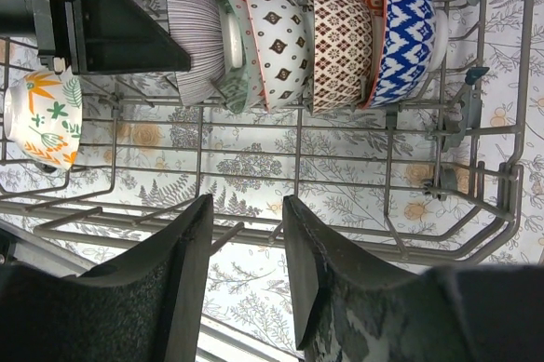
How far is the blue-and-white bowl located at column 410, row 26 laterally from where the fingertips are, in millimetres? right by 110 millimeters
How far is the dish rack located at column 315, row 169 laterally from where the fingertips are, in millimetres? right by 73 millimeters
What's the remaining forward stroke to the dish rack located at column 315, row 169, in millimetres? 158 millimeters
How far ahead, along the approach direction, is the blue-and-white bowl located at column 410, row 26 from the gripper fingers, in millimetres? 141 millimeters
